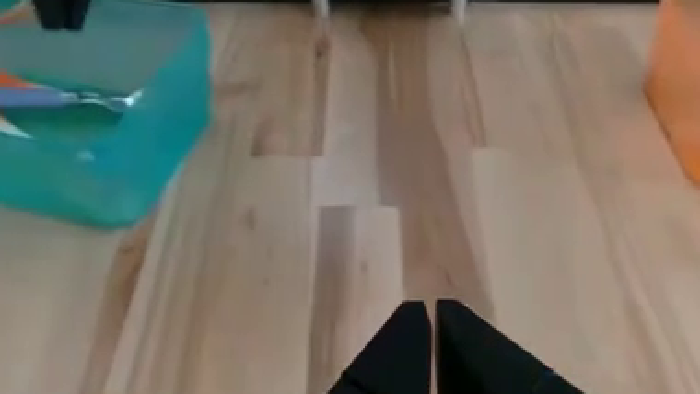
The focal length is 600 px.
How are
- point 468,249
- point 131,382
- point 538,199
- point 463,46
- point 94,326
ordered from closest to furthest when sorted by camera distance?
point 131,382 < point 94,326 < point 468,249 < point 538,199 < point 463,46

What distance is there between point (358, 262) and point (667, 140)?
8.38 inches

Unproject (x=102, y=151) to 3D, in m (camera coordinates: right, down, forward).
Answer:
(-0.116, -0.021, 0.285)

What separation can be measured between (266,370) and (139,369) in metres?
0.057

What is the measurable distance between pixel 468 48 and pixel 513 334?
237 mm

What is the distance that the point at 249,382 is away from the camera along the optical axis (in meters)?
0.263

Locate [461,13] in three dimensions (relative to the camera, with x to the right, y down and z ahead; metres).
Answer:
(0.086, -0.141, 0.464)

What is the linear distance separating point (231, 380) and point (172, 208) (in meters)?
0.113

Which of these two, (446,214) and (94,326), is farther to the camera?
(446,214)

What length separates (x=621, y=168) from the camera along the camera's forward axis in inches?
13.69

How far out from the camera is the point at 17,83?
398mm

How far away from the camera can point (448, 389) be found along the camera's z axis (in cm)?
8.4

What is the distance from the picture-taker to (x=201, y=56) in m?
0.348

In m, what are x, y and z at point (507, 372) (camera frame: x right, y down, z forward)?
(0.020, 0.022, 0.073)

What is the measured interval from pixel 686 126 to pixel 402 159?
0.544 ft

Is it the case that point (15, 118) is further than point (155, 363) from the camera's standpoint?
Yes

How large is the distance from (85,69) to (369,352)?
1.232 ft

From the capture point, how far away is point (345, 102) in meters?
0.397

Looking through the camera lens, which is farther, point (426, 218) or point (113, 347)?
point (426, 218)

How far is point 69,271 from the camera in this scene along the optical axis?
0.308 meters

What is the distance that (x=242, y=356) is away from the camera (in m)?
0.272

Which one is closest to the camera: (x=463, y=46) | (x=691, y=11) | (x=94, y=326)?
(x=94, y=326)

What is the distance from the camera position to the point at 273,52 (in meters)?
0.439
